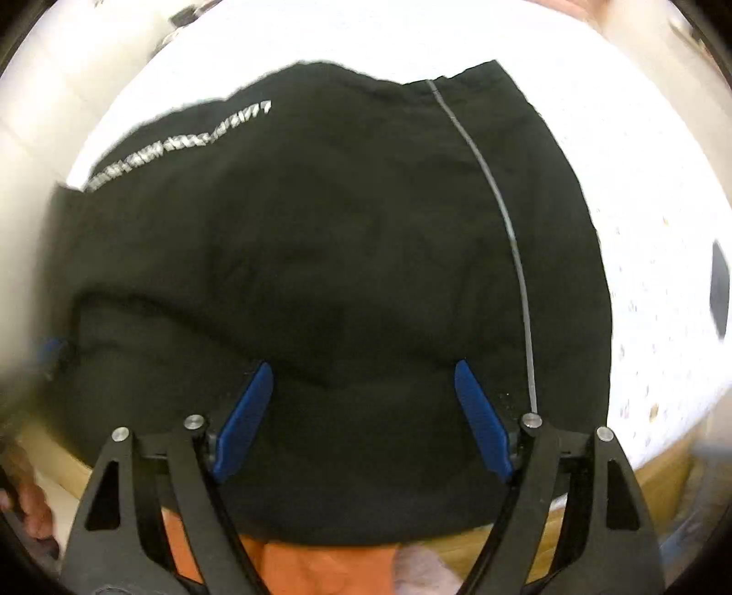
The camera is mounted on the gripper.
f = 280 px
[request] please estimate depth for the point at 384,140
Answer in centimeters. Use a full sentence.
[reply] From where the picture was taken, the point at 384,140 is about 14.0 cm away.
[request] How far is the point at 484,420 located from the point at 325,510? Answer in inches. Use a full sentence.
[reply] The 3D distance between the point at 484,420 and the point at 325,510 comes to 3.1 in.
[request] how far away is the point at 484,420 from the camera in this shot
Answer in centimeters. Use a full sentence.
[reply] The point at 484,420 appears at a camera distance of 8.2 cm.
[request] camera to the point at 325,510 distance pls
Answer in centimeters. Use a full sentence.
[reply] From the viewpoint of this photo, the point at 325,510 is 9.5 cm away.
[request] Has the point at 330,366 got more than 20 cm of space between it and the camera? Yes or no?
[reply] No
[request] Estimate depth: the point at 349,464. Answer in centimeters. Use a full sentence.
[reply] The point at 349,464 is at a depth of 10.3 cm.
